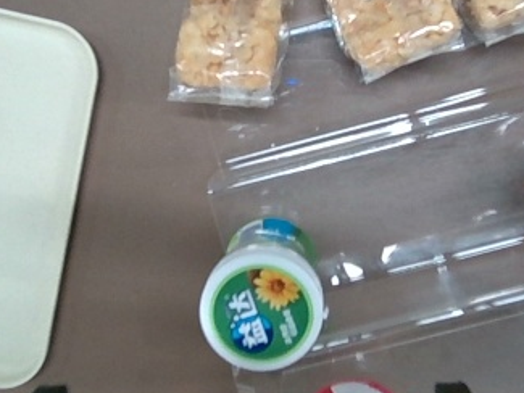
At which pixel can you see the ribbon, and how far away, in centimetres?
I can't tell, because I don't see any ribbon.
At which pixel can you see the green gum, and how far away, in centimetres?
(260, 301), 27.1 cm
